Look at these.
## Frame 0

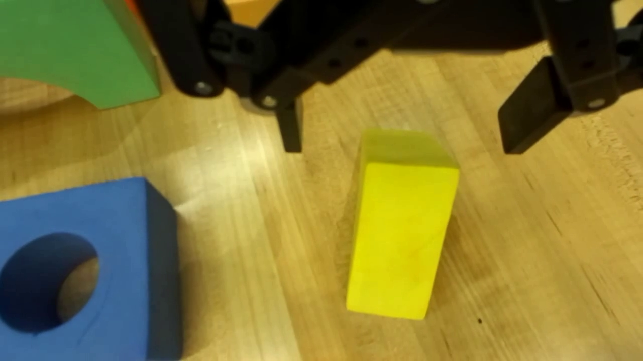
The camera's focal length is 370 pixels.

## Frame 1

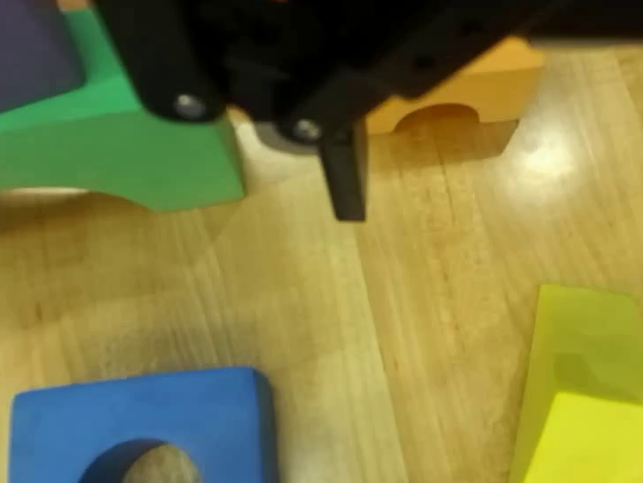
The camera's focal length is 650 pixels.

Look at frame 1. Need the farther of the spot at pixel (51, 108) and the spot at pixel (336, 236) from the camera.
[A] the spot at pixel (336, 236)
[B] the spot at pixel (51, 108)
[A]
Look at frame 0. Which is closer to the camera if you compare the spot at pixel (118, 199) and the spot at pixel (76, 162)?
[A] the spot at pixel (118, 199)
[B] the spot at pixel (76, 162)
[A]
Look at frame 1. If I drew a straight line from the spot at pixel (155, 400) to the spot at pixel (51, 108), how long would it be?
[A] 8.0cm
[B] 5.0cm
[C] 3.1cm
[A]
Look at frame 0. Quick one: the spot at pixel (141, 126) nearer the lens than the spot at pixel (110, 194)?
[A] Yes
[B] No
[B]
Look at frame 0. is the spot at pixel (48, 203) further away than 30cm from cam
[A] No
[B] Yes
[A]
